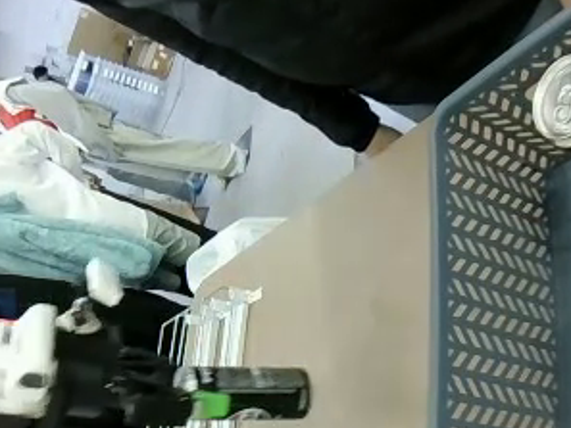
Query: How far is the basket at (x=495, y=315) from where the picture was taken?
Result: About 19.1 in.
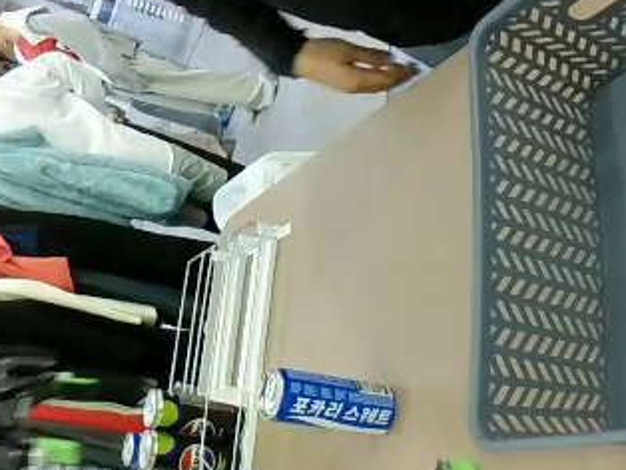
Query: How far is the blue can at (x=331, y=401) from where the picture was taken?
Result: About 28.1 in.
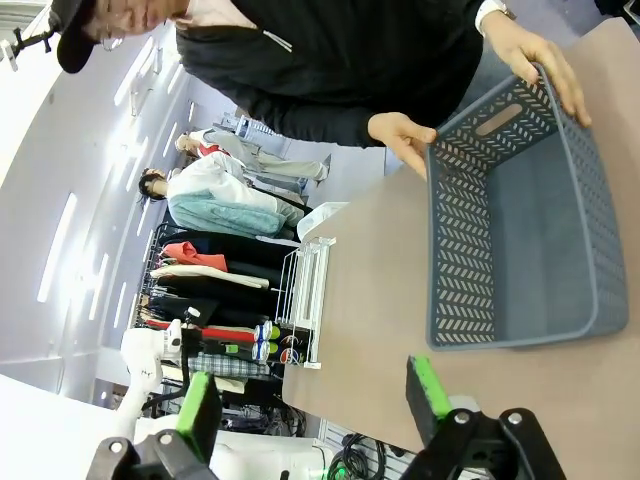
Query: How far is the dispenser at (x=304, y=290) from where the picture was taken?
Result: About 48.0 in.
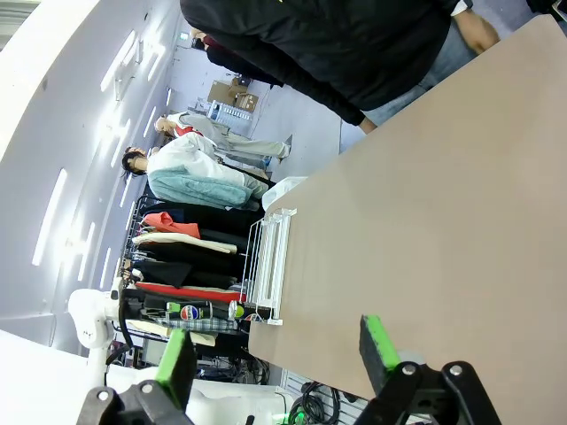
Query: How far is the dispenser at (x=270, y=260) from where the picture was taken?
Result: About 47.5 in.
